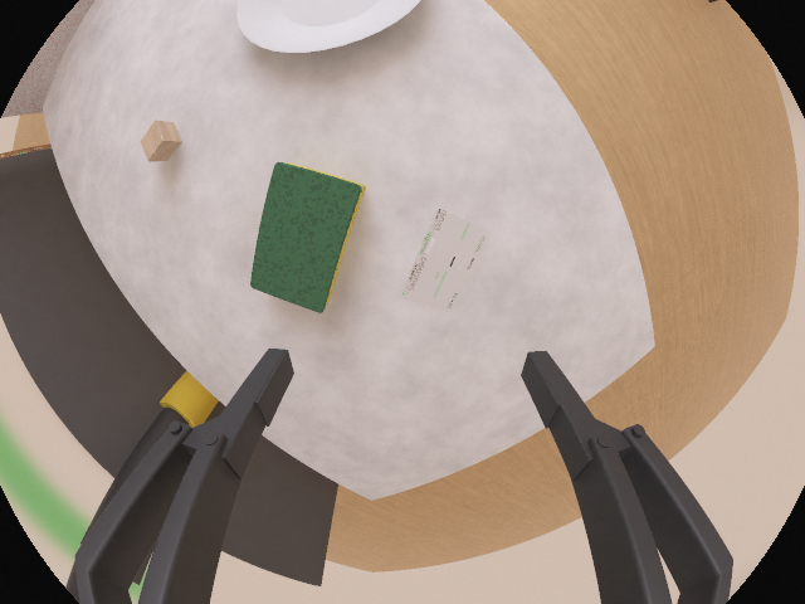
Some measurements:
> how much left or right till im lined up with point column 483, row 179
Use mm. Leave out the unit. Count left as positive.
-65
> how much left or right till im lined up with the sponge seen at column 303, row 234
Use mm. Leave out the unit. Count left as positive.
+83
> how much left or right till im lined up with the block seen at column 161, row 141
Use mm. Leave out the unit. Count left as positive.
+237
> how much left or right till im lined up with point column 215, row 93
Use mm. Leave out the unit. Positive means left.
+189
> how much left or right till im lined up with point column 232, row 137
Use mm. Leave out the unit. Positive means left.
+166
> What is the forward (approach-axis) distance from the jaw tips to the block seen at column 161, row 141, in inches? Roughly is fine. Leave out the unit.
5
